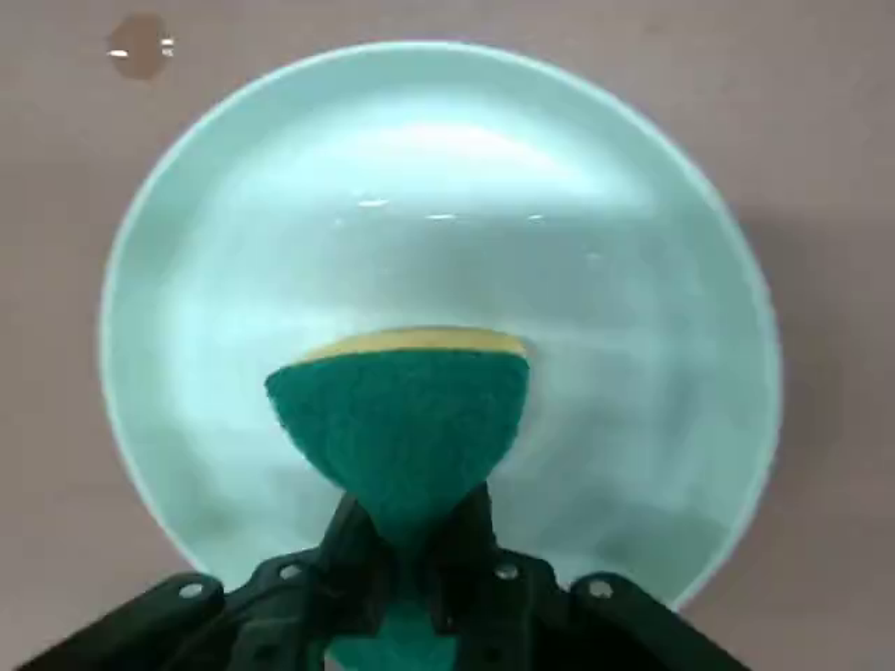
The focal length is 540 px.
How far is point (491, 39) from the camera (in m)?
0.135
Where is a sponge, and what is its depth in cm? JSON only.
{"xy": [406, 415], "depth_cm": 12.1}
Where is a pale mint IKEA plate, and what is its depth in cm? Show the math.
Pixel: (414, 182)
Endpoints: (103, 305), (775, 332)
Apparent span = √((775 − 103)² + (332 − 305)²) = 673 px
Actual span ≈ 17.5 cm
Depth = focal length × actual span / apparent span = 540 × 17.5 / 673 = 14.0 cm
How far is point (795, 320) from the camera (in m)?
0.142
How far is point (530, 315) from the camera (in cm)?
15.0
